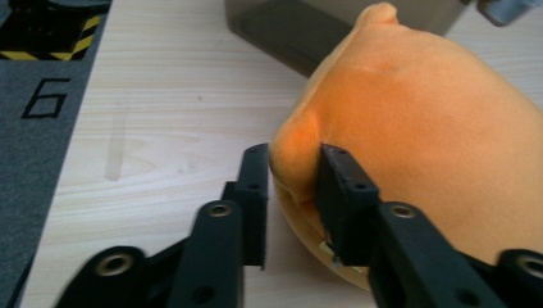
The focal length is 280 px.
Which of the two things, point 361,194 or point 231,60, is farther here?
point 231,60

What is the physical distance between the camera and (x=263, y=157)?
9.8 cm

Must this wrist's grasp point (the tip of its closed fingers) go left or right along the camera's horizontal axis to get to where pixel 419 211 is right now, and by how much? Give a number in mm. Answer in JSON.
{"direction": "right", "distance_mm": 28}

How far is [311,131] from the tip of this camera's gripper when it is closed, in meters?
0.018

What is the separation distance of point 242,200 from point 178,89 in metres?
0.191

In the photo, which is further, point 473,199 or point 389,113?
point 389,113

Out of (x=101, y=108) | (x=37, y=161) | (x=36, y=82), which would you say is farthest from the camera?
(x=36, y=82)

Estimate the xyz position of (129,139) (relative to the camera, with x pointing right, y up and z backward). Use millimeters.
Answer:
(-104, 11, -204)

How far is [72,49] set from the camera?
1.178 m

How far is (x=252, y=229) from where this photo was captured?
7.8 centimetres

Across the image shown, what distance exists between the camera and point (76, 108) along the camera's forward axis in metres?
1.002

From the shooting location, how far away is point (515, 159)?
0.098 m

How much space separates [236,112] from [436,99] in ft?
0.495

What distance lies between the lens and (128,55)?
256 mm

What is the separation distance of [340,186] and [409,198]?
0.036m

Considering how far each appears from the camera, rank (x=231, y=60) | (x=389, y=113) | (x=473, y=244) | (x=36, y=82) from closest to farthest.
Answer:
(x=473, y=244), (x=389, y=113), (x=231, y=60), (x=36, y=82)

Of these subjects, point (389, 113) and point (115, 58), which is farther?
point (115, 58)

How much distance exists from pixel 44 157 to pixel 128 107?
892 millimetres

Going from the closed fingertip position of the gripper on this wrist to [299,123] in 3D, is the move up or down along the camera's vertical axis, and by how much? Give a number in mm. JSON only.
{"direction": "up", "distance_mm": 19}

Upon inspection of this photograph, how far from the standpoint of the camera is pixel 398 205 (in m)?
0.073

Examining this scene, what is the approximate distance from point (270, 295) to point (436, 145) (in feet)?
0.379

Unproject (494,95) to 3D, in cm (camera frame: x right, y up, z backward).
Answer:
(10.0, 2.6, -12.3)

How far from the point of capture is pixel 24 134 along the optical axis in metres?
0.912

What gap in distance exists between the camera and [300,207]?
11.4cm

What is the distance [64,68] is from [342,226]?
138.8cm

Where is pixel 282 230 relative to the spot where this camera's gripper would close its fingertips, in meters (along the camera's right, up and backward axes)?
(-0.003, -0.041, -0.065)

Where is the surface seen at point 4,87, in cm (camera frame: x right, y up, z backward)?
(-97.7, 24.2, -101.1)
